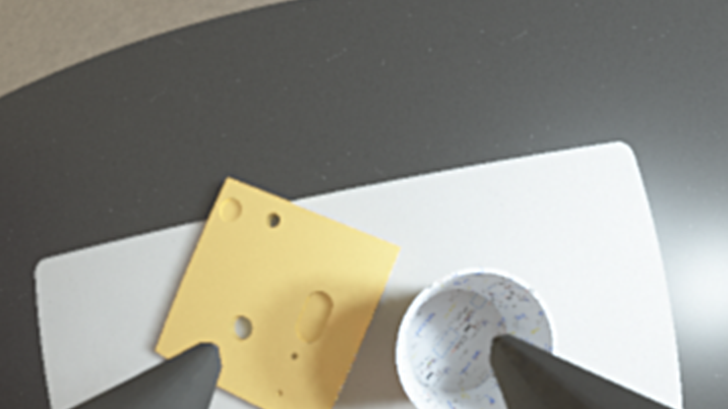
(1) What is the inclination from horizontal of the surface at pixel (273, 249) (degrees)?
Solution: 0
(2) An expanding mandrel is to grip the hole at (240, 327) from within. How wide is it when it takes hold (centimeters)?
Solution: 2.3
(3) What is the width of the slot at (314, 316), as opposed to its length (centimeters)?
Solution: 2.5
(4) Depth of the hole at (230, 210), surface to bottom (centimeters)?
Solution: 0.5
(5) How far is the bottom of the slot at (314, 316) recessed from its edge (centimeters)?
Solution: 1.1
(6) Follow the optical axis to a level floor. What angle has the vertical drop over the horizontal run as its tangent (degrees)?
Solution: 76
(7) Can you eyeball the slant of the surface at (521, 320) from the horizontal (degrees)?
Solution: 86
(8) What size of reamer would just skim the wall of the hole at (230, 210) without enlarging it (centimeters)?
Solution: 2.3
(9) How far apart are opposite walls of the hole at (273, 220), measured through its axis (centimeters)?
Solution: 1.4
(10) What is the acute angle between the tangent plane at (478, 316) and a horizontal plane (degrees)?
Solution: 0
